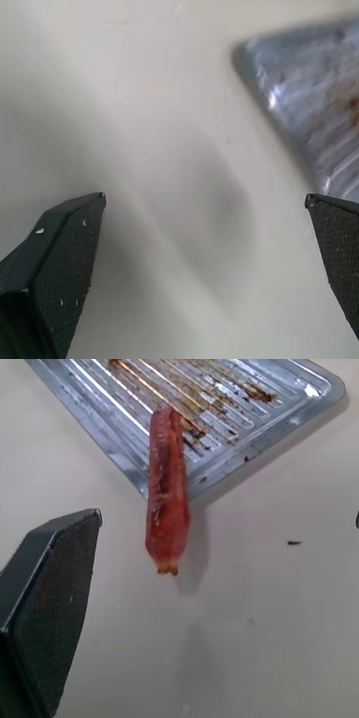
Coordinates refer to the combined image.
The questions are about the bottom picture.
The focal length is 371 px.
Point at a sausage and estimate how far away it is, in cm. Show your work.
Position in the image: (166, 492)
Edge pixels: (149, 489), (187, 491)
Apparent size = √((187 − 149)² + (491 − 489)²) = 38 px
Real size ≈ 1.8 cm
Depth = focal length × real size ÷ apparent size = 371 × 1.8 ÷ 38 = 17.6 cm
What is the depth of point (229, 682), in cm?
13.5
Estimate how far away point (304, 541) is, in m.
0.171
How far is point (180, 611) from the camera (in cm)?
15.4
